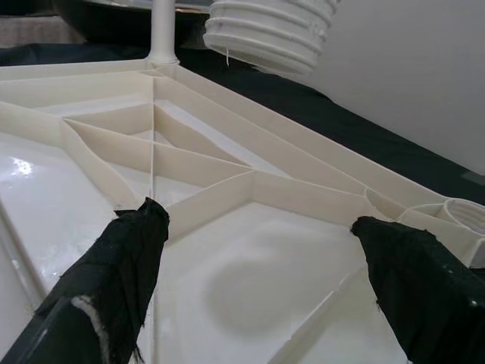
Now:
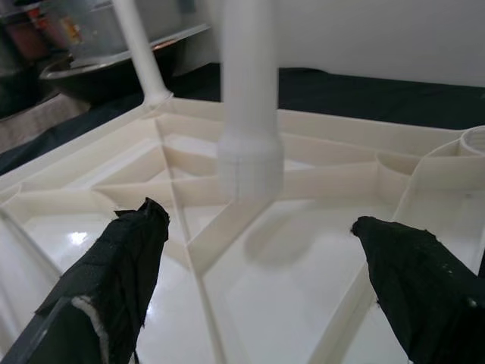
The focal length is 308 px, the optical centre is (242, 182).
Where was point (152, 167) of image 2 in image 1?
[136, 123]
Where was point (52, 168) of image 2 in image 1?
[23, 84]
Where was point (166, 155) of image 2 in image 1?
[154, 117]
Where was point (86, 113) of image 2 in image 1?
[77, 45]
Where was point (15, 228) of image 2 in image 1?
out of view
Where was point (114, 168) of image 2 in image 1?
[93, 109]
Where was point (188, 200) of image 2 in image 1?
[164, 169]
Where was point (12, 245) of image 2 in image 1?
out of view
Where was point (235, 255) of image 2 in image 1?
[200, 240]
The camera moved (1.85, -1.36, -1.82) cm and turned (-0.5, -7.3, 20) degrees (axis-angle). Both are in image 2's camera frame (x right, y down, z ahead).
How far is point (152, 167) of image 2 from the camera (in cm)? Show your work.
Match in image 1: (136, 123)
Lens distortion: small
Corrected for the turn = (136, 123) rotated by (0.5, 7.3, -20) degrees = (164, 154)
Shift in y = 154 - 167 = -13 px
Pixels from centre = 154 - 182 = -28 px
Depth = (focal length * move down - pixels from centre * move ahead) / shift = (308 * (-1.36) - (-28) * (-1.82)) / (-13) = (-418.88 - 50.96) / (-13) = -469.84 / (-13) = 36.1 cm
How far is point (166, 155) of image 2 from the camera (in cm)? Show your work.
Match in image 1: (154, 117)
Lens distortion: small
Corrected for the turn = (154, 117) rotated by (0.5, 7.3, -20) degrees = (178, 143)
Shift in x = 178 - 166 = 12 px
Pixels from centre = 178 - 242 = -64 px
Depth = (focal length * move right - pixels from centre * move ahead) / shift = (308 * 1.85 - (-64) * (-1.82)) / 12 = (569.8 - 116.48) / 12 = 453.32 / 12 = 37.8 cm
